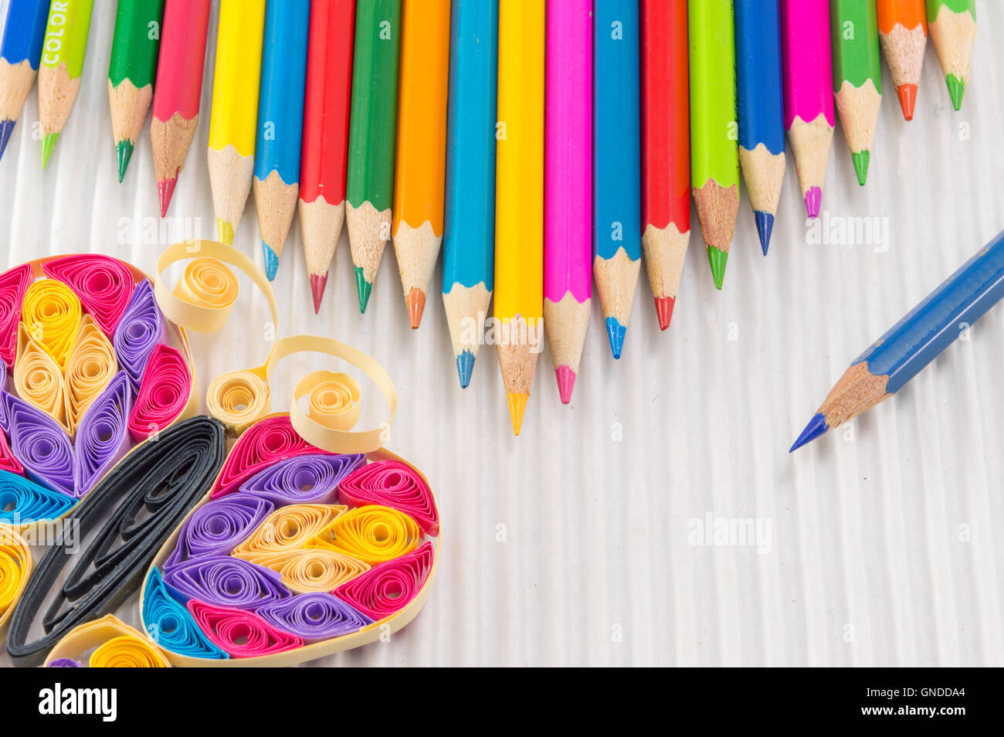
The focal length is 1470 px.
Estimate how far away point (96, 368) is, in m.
0.221
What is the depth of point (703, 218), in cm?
23.5
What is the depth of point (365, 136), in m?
0.234
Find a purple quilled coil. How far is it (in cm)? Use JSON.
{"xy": [303, 478], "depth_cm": 21.6}
